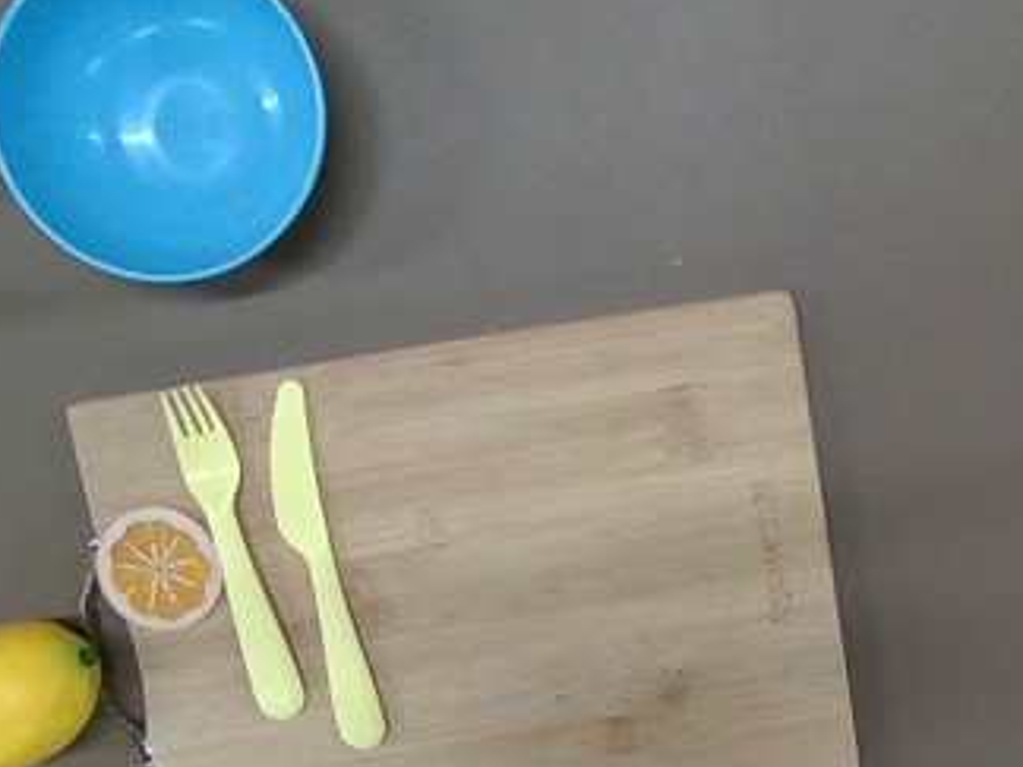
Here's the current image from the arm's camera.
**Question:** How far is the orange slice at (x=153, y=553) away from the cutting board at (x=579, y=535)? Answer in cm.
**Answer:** roughly 19.3 cm

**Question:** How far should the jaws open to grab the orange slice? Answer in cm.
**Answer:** roughly 5.5 cm

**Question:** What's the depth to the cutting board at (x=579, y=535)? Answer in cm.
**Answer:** roughly 56.0 cm

